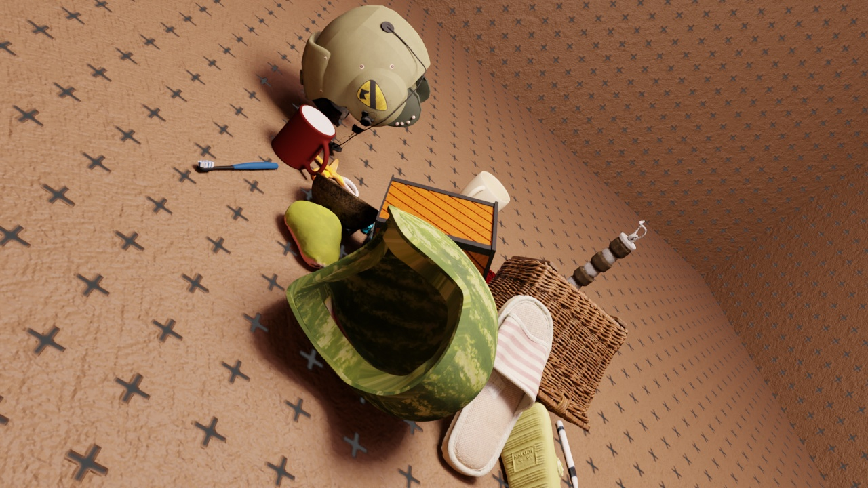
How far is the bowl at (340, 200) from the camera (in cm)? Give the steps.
Opposite edges: (313, 181), (374, 222)
Actual size ≈ 11.8 cm
Size in pixels = √((374 − 313)² + (222 − 181)²) = 73 px
Focal length ≈ 620 px
Depth = focal length × actual size ÷ size in pixels = 620 × 11.8 ÷ 73 = 100.2 cm
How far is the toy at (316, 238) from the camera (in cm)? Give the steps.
Opposite edges: (313, 202), (313, 267)
Actual size ≈ 9.5 cm
Size in pixels = 267 − 202 = 65 px
Depth = focal length × actual size ÷ size in pixels = 620 × 9.5 ÷ 65 = 90.6 cm
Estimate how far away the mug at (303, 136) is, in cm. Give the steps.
Opposite edges: (327, 117), (287, 165)
Actual size ≈ 10.4 cm
Size in pixels = √((327 − 287)² + (165 − 117)²) = 62 px
Depth = focal length × actual size ÷ size in pixels = 620 × 10.4 ÷ 62 = 104.0 cm
